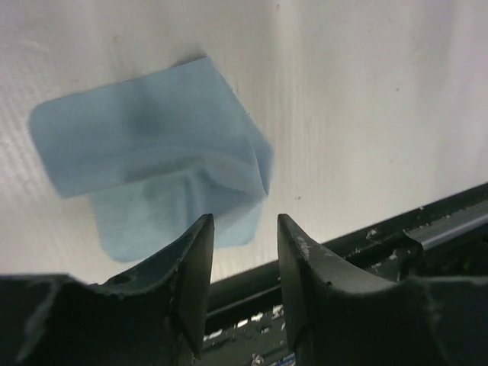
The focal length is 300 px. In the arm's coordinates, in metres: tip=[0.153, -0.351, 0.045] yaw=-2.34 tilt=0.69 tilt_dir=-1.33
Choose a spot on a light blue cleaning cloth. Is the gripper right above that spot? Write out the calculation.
Light blue cleaning cloth: pixel (163, 148)
Spot straight below the gripper: (225, 202)
Offset right in the image ≈ -0.031 m
Offset up in the image ≈ 0.034 m
Image right, in the arm's axes = (cos(yaw), sin(yaw)) = (cos(-2.34), sin(-2.34)) = (-0.696, -0.718)
Image up, in the arm's axes = (-sin(yaw), cos(yaw)) = (0.718, -0.696)
Move = offset right × image right + offset up × image up = -0.031 × (-0.696, -0.718) + 0.034 × (0.718, -0.696) = (0.046, -0.001) m
New position = tip + move = (0.153, -0.351) + (0.046, -0.001) = (0.199, -0.352) m
Length of the move = √(0.046² + (-0.001)²) = 0.046 m
Lined up (within 0.02 m)? 0.046 ≥ 0.02, so no
